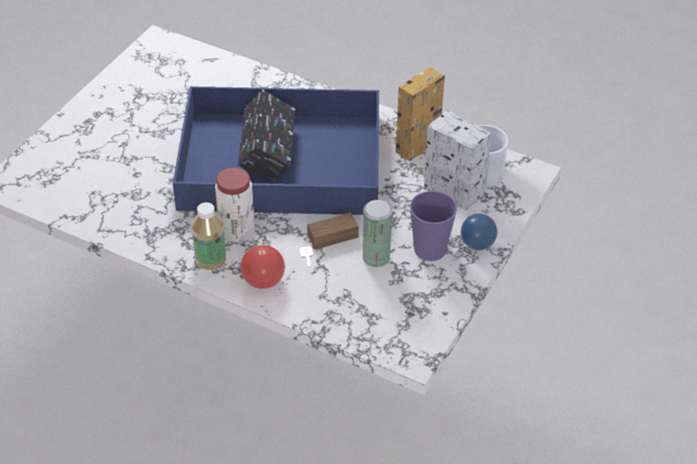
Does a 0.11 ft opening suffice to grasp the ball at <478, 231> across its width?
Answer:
No
